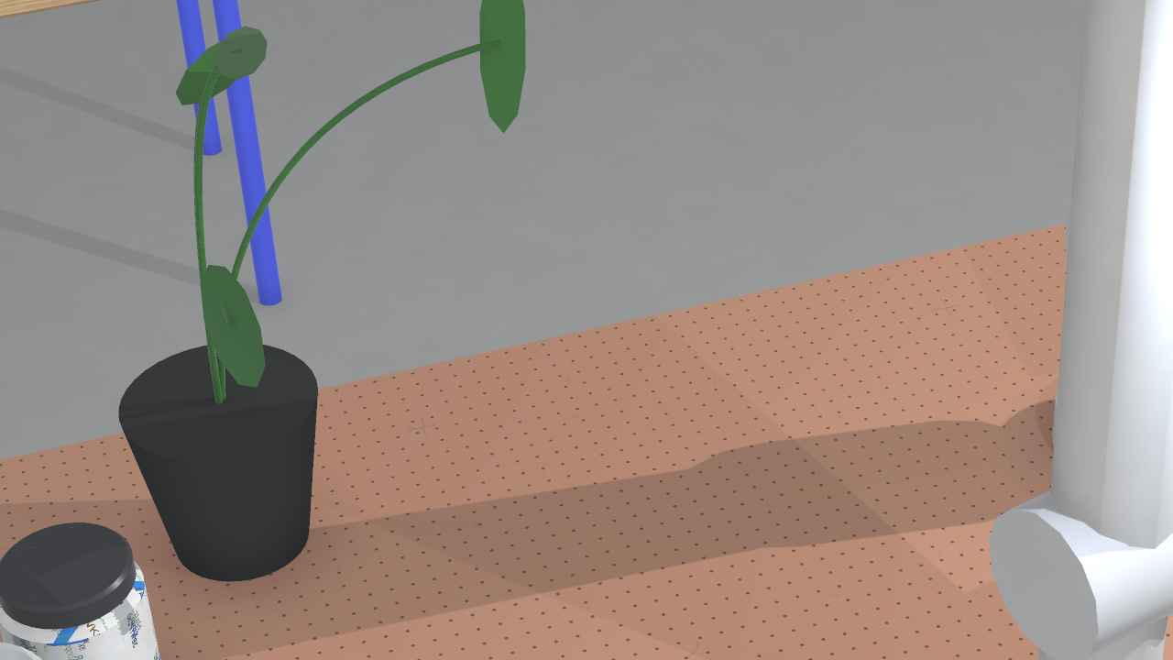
Let me know the depth of the jar located at (76, 596). (in feet) Number only. Answer: 3.8
Let me know the depth of point (71, 325). (in feet) Number only. Answer: 9.1
Let me know the depth of point (767, 47). (in feet) Number only. Answer: 10.6
Let me know the depth of point (130, 389). (in feet) Number only. Answer: 4.3
Let me know the depth of point (71, 580). (in feet) Number only. Answer: 3.9
Let me know the depth of point (165, 401). (in feet) Number only. Answer: 4.3
